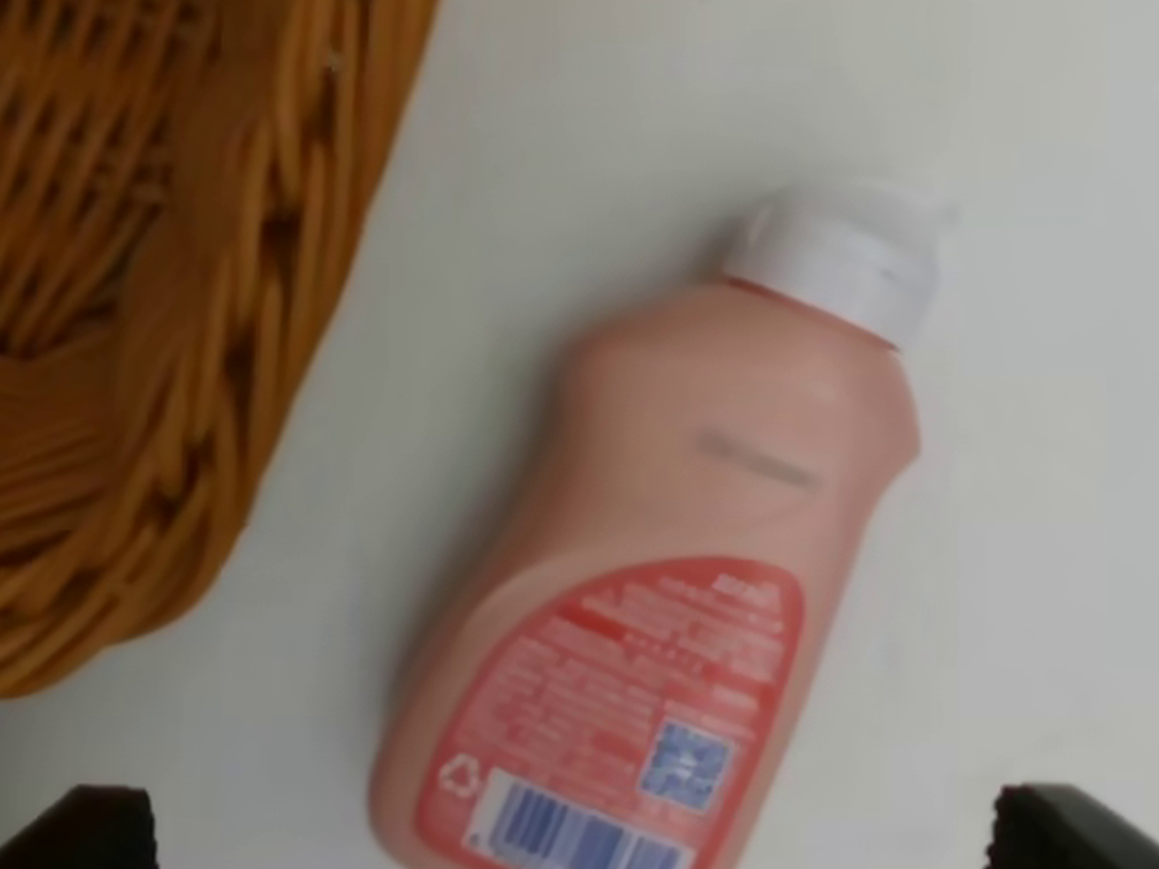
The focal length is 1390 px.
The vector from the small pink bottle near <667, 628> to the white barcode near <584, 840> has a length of three centimetres.
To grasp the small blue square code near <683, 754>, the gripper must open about one centimetre.
